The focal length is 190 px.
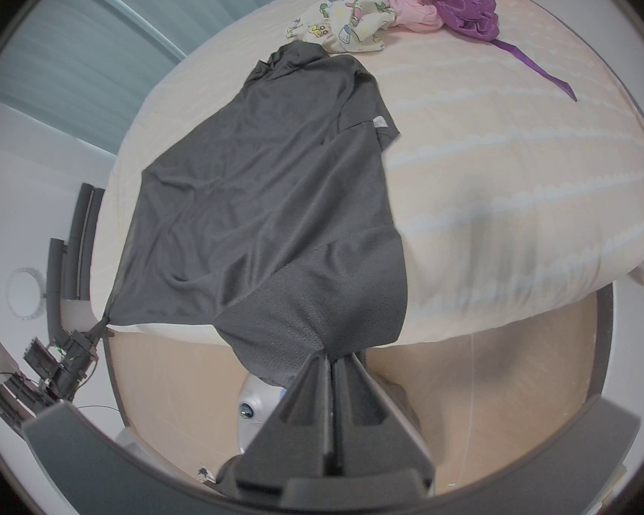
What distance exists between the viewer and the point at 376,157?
0.614 feet

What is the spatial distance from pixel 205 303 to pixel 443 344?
0.630 m

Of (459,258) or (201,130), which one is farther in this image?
(201,130)

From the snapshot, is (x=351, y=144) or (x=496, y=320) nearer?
(x=496, y=320)

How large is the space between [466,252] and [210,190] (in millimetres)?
337

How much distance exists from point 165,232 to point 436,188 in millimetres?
423

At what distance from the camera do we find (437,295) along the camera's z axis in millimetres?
156

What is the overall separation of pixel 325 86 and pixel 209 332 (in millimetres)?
398

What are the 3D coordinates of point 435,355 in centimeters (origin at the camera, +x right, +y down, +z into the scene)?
(34.8, 30.4, 50.2)

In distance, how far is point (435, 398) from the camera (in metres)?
0.473

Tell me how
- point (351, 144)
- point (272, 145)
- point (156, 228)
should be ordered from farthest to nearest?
point (156, 228) → point (272, 145) → point (351, 144)

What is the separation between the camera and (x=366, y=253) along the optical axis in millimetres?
160

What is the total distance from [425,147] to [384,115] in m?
0.065

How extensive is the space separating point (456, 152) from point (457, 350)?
578 millimetres

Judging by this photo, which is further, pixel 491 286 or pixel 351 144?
pixel 351 144

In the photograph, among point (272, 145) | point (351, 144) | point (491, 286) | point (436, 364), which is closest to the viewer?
point (491, 286)

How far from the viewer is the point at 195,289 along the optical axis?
247mm

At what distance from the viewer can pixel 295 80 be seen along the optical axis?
24.2 cm

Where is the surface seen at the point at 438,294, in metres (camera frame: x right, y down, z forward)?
(0.105, 0.034, 0.156)

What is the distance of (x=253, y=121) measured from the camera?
25.5 cm

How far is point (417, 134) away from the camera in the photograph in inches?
6.95

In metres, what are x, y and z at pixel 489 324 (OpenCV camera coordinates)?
(0.168, 0.068, 0.149)

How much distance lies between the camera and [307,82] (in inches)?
9.21
